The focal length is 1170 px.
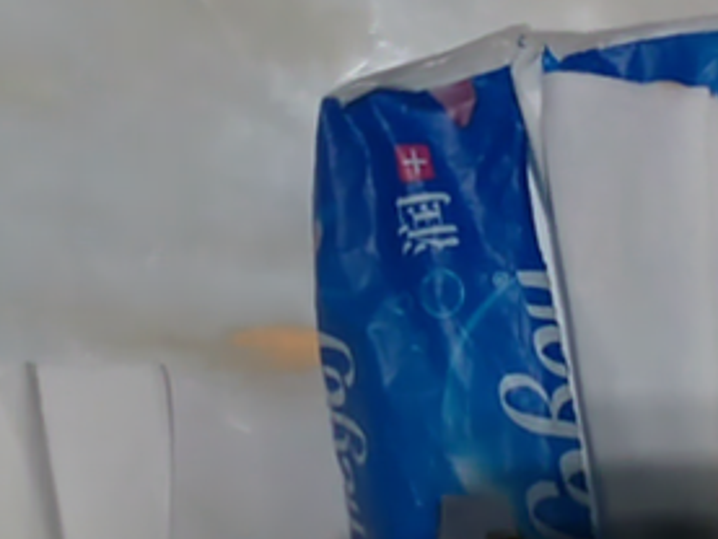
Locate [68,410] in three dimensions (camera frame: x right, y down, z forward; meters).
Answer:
(-0.068, 0.033, 0.281)

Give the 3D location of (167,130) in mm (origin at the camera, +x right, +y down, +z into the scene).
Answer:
(-46, -33, 285)

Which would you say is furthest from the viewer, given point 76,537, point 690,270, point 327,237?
point 76,537

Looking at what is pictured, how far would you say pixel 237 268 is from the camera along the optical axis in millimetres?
282

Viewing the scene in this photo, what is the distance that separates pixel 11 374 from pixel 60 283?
2.4cm

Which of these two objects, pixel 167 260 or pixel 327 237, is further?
pixel 167 260

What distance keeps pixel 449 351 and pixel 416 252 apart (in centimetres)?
2.2

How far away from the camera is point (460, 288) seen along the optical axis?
24.0cm

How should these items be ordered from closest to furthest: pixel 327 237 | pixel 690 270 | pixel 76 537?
1. pixel 690 270
2. pixel 327 237
3. pixel 76 537

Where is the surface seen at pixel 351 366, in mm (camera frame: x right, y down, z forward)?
(-2, 21, 250)

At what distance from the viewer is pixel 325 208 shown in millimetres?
253

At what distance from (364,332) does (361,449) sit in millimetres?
25

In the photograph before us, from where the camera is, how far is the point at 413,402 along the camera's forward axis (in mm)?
241

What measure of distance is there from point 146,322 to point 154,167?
3.7cm

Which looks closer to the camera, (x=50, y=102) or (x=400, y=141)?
(x=400, y=141)

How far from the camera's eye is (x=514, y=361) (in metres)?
0.237

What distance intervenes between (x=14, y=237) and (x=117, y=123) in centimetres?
3.7

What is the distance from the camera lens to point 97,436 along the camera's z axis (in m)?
0.281

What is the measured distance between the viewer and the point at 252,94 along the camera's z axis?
0.284 metres

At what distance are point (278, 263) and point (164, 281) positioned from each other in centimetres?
2.7

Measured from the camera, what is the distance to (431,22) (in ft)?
0.926

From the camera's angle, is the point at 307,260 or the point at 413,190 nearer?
the point at 413,190

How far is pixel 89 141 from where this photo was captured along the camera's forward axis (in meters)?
0.286
